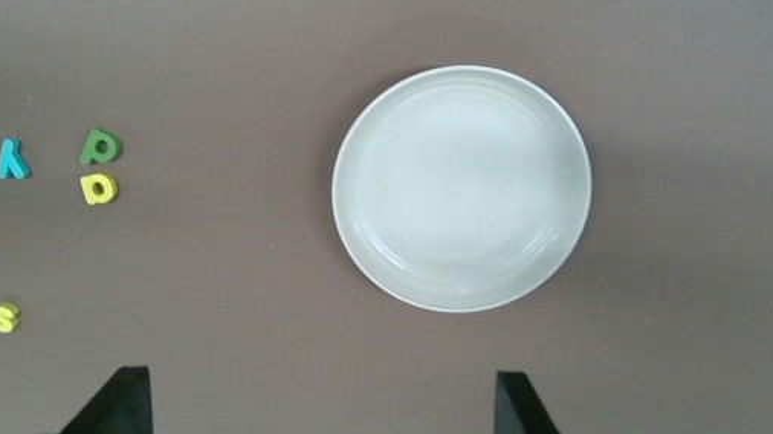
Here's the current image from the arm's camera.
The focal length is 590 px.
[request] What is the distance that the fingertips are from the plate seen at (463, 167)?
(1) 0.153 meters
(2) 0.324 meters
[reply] 2
